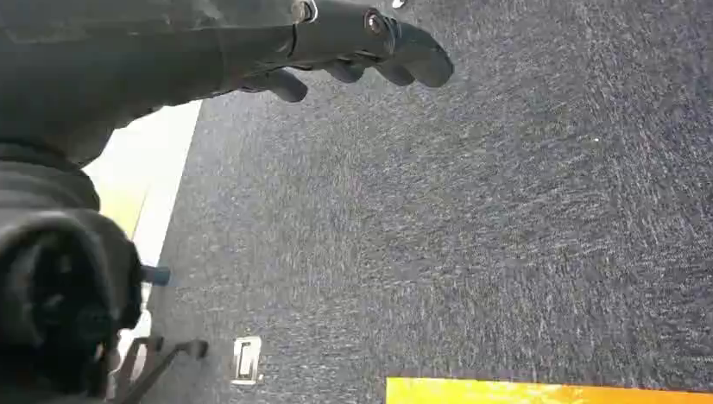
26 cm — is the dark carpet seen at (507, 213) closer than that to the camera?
no

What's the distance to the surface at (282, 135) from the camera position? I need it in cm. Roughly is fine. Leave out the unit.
119

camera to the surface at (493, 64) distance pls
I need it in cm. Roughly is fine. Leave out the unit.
73

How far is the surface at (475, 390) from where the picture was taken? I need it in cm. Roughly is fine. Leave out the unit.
54

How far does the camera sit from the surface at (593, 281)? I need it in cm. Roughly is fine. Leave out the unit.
50

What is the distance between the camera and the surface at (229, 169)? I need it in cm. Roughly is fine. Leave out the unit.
138

